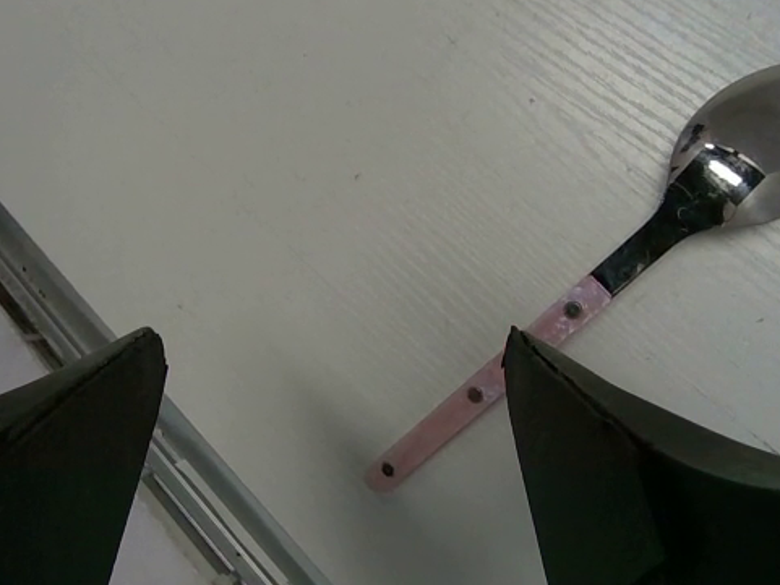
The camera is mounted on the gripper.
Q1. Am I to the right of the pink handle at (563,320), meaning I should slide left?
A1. no

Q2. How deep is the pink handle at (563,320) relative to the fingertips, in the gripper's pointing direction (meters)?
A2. 0.045 meters

